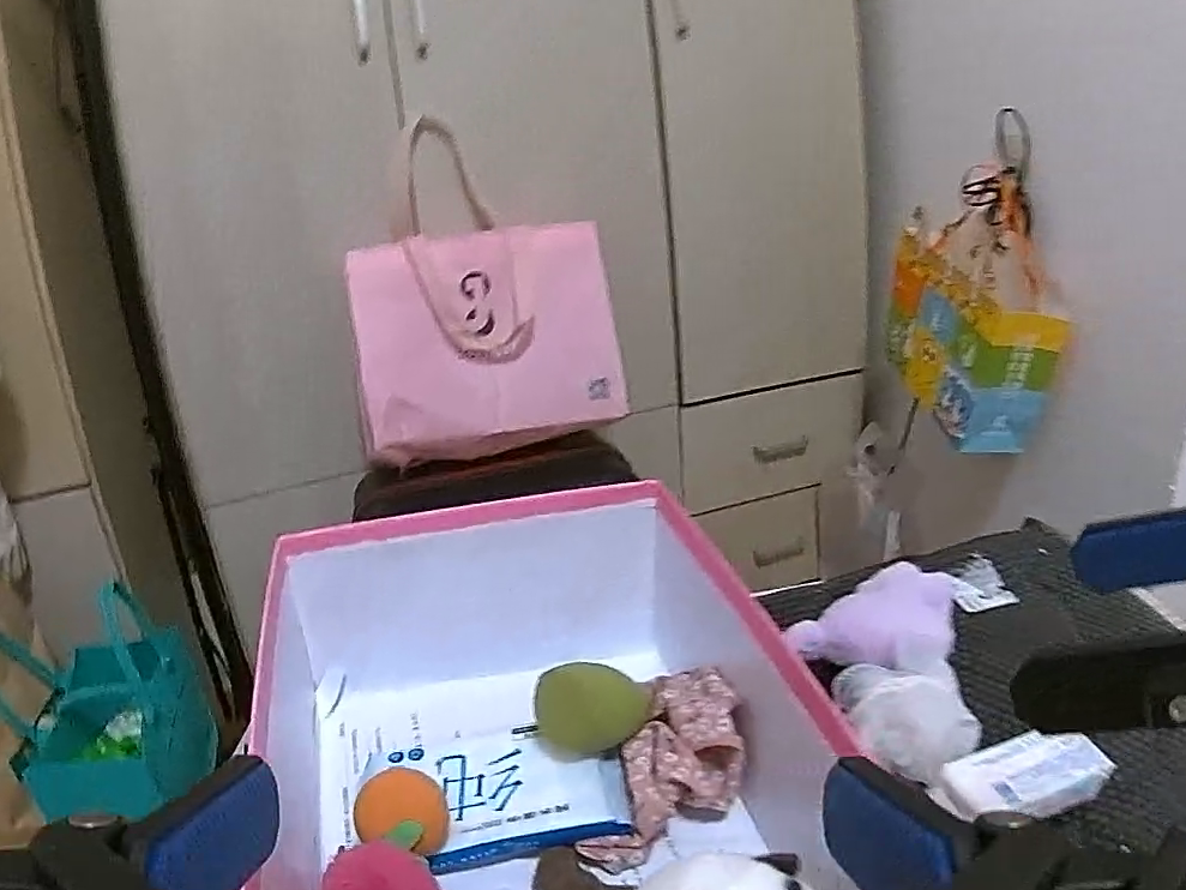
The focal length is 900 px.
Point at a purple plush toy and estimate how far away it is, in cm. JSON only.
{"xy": [899, 625], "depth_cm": 46.8}
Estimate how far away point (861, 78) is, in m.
1.168
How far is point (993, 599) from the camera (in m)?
0.527
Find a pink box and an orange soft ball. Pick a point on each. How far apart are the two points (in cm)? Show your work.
Pink box: pixel (480, 599), depth ~ 48.4 cm
Orange soft ball: pixel (399, 793), depth ~ 36.1 cm
Offset across the image ~ 8.0 cm
Depth offset = 48.4 - 36.1 = 12.3 cm
Distance = sqrt(offset across the image**2 + depth offset**2) = sqrt(8.0**2 + 12.3**2) = 14.7 cm
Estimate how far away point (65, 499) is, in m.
1.195
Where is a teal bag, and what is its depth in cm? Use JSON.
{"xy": [73, 767], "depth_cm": 90.8}
